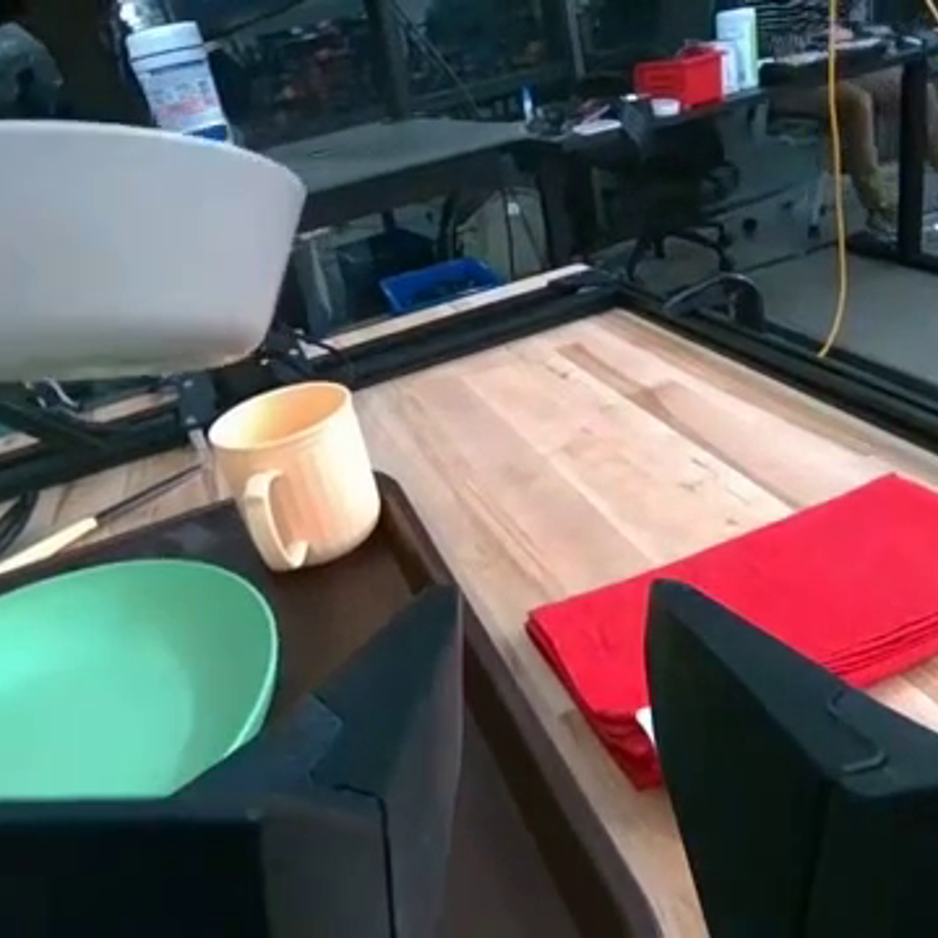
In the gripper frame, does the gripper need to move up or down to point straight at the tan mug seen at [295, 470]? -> down
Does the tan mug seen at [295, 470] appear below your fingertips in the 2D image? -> no
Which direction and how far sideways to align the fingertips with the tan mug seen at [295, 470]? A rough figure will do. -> 4 in left
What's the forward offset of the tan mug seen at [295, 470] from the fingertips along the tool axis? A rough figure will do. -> 14 in
